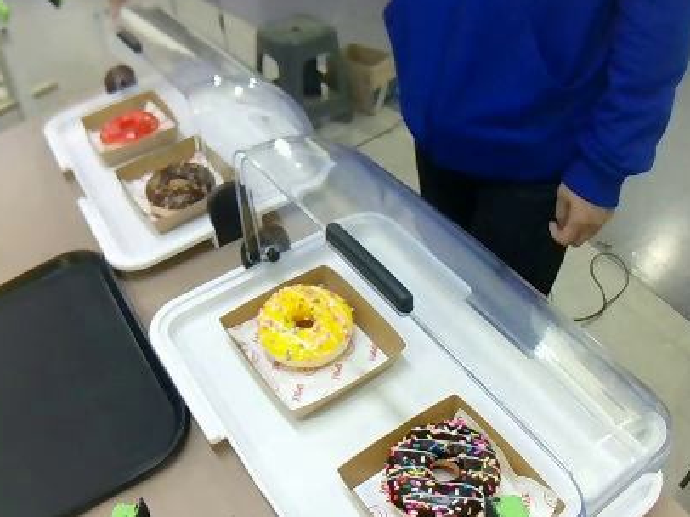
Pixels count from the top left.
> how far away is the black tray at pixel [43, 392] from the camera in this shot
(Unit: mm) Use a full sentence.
From where the picture was taken, the black tray at pixel [43, 392] is about 588 mm away.
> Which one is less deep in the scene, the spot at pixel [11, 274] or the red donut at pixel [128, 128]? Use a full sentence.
Between the spot at pixel [11, 274] and the red donut at pixel [128, 128], the one that comes first in depth is the spot at pixel [11, 274].
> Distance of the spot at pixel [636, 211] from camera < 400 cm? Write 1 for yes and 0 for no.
1
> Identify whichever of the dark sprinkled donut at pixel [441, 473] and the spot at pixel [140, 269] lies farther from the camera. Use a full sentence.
Comparing the dark sprinkled donut at pixel [441, 473] with the spot at pixel [140, 269], the object at greater depth is the spot at pixel [140, 269].
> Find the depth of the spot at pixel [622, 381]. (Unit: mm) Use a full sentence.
The depth of the spot at pixel [622, 381] is 378 mm.
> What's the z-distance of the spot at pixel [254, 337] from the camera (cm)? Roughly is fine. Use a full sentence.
In camera coordinates, the spot at pixel [254, 337] has a depth of 61 cm.
